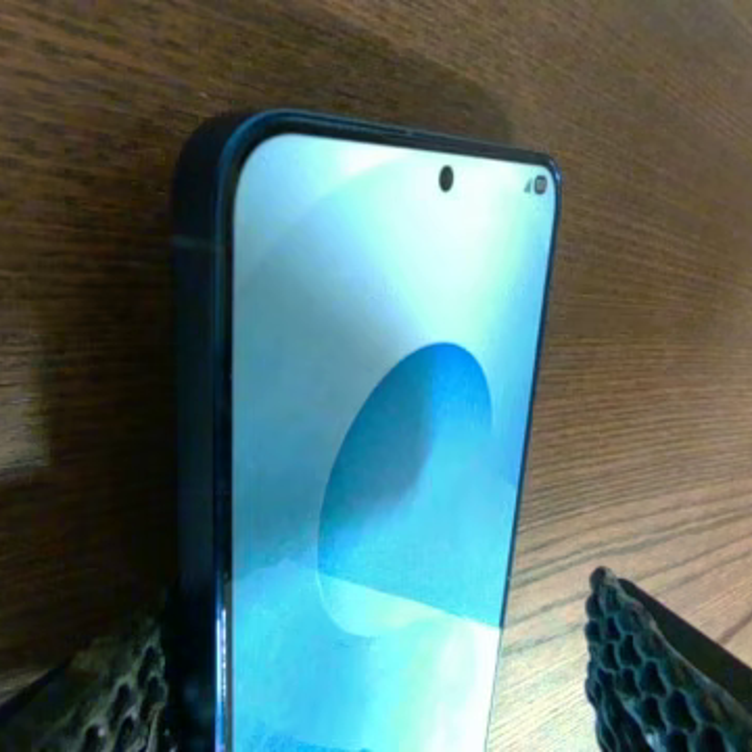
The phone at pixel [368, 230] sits 5.3 centimetres from the gripper's fingertips.
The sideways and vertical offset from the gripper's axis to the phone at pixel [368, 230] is 0.3 centimetres left and 5.2 centimetres up.
